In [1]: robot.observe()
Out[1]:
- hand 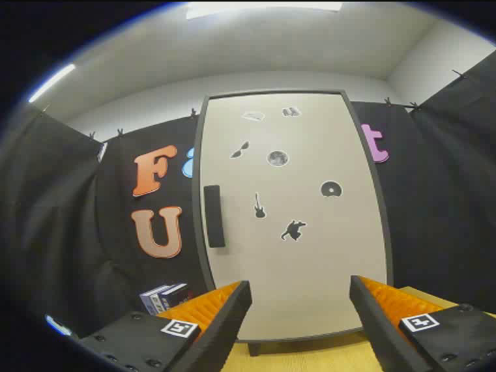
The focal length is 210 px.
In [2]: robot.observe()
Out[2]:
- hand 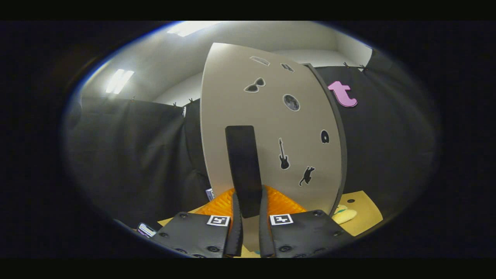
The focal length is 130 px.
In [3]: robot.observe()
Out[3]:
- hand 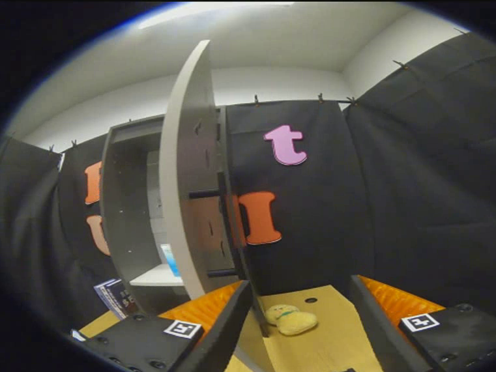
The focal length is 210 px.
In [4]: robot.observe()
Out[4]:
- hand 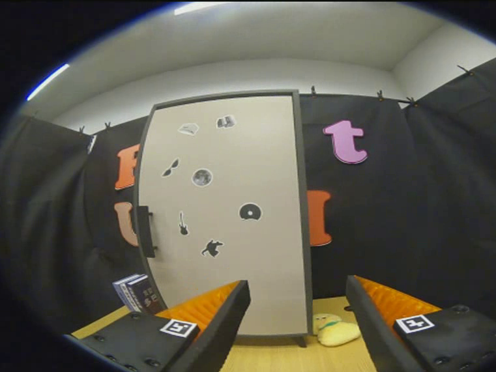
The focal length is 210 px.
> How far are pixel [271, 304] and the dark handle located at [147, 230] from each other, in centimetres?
28.8 cm.
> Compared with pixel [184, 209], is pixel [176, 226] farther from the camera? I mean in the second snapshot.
Nope.
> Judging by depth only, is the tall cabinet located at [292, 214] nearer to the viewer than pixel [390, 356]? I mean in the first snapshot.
Nope.
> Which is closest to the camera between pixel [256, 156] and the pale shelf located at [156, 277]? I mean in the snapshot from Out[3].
The pale shelf located at [156, 277].
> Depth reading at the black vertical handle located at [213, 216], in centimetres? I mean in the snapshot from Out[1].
40.4 cm.
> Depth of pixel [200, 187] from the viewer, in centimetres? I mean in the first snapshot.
43.7 cm.
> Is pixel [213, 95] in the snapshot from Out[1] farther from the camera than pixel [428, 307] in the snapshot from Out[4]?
Yep.
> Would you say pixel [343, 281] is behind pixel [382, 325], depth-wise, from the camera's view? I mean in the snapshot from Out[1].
Yep.
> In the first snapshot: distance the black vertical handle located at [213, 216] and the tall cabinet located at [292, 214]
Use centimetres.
15.1 cm.
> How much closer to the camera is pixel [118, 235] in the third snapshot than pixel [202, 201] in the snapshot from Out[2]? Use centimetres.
60.2 cm.
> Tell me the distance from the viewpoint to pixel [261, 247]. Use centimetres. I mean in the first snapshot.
39.3 cm.
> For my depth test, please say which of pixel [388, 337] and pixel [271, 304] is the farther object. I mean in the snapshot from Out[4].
Pixel [271, 304].
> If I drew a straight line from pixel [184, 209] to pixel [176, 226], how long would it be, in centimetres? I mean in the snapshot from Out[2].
145.2 cm.
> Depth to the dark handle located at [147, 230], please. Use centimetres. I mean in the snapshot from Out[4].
37.6 cm.
